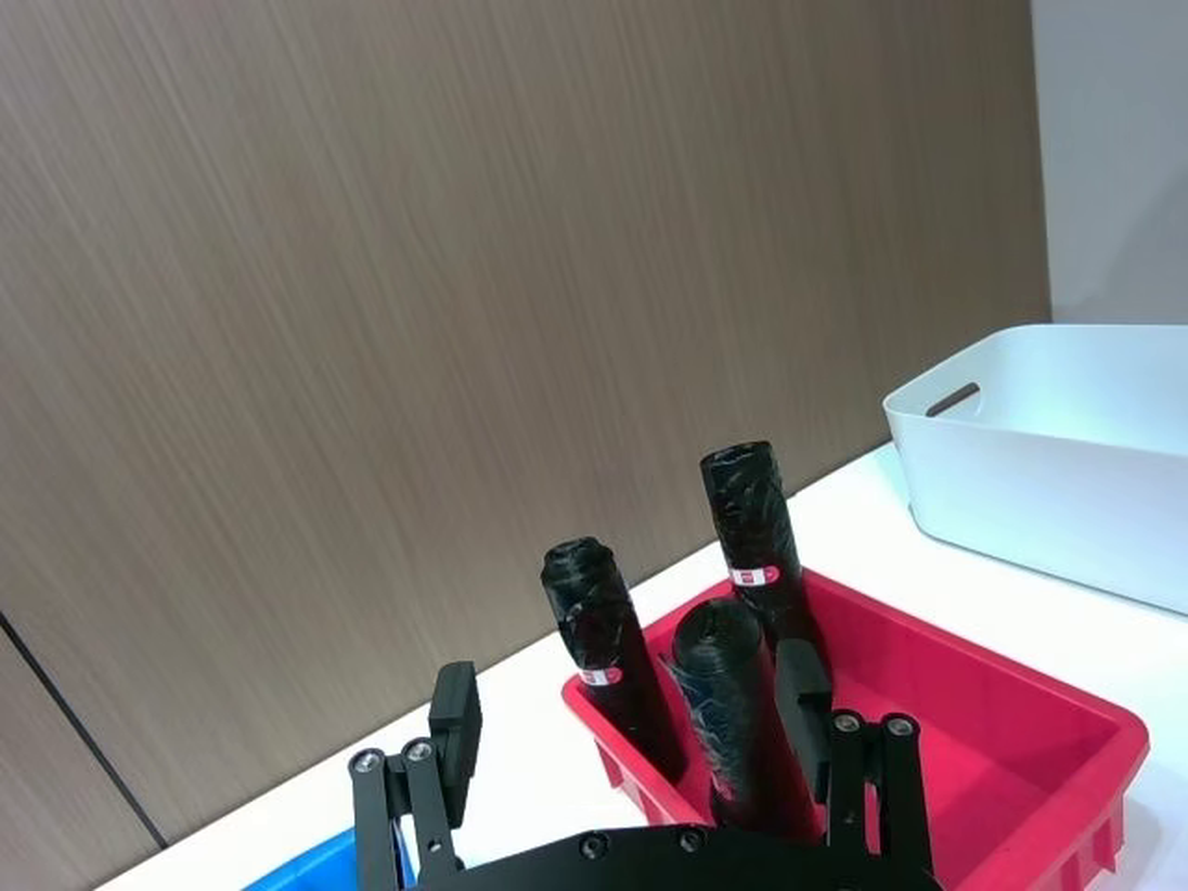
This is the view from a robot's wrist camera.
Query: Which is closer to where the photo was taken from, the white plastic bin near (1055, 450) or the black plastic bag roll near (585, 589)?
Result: When the white plastic bin near (1055, 450) and the black plastic bag roll near (585, 589) are compared by distance to the camera, the closer is the black plastic bag roll.
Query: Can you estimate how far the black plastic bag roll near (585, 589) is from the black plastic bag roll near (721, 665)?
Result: The 3D distance between the black plastic bag roll near (721, 665) and the black plastic bag roll near (585, 589) comes to 11.9 centimetres.
